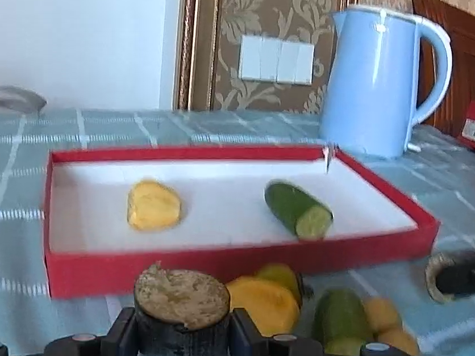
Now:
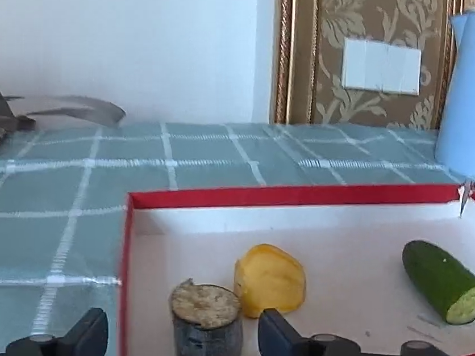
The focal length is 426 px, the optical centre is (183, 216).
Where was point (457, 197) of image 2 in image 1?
[322, 156]
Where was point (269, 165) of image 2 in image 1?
[166, 138]
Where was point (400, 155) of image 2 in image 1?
[285, 132]
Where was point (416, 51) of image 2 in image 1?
[310, 46]
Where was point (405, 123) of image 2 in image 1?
[299, 109]
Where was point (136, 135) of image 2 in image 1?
[56, 119]
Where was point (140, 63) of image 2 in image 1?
[60, 59]
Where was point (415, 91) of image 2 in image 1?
[308, 81]
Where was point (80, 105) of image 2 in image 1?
[8, 94]
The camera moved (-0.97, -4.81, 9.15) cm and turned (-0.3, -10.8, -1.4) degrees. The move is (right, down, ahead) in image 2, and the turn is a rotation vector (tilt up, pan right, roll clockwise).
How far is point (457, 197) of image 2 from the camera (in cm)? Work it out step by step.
Match in image 1: (322, 156)
Lens distortion: too large to triangulate
Depth ≈ 34.3 cm
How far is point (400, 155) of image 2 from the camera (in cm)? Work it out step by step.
Match in image 1: (285, 132)
Lens distortion: too large to triangulate
Depth ≈ 52.3 cm
